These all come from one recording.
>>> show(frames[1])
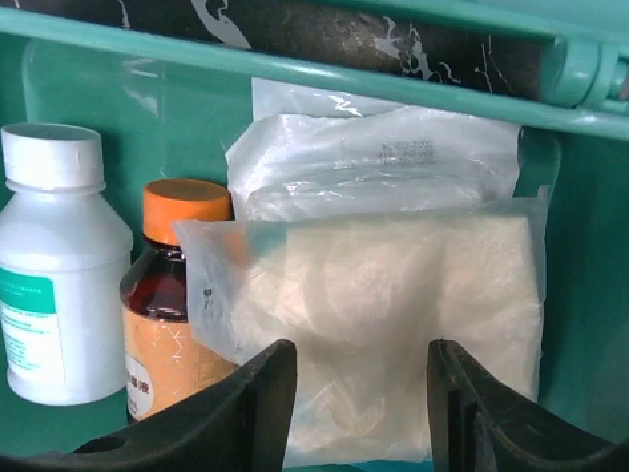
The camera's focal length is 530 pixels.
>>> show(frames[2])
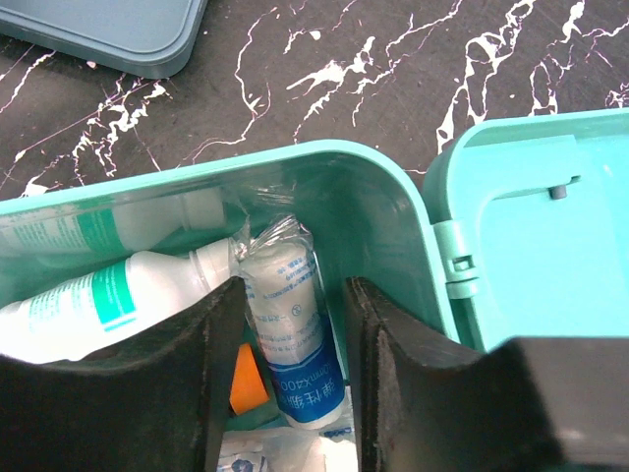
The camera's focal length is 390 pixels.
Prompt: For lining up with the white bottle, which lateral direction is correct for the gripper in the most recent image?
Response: Left

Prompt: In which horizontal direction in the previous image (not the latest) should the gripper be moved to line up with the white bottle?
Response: Left

